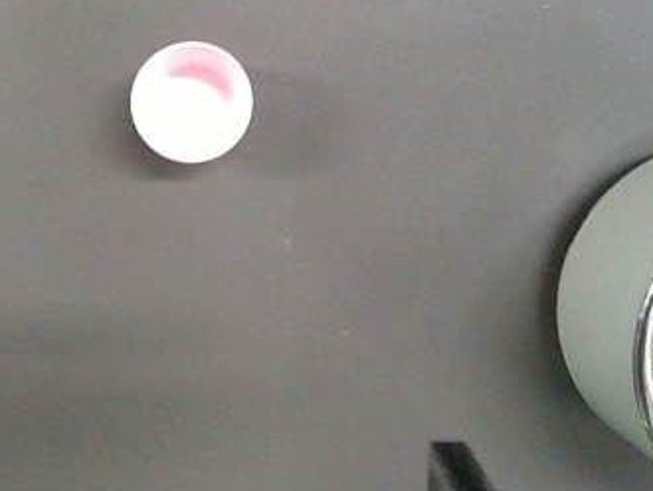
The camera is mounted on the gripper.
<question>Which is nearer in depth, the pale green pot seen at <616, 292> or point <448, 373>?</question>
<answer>the pale green pot seen at <616, 292></answer>
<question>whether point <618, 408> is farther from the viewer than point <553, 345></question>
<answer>no</answer>
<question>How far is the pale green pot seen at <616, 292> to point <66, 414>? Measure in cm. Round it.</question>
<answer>41 cm</answer>
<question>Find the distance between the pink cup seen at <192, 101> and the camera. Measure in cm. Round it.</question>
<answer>55 cm</answer>
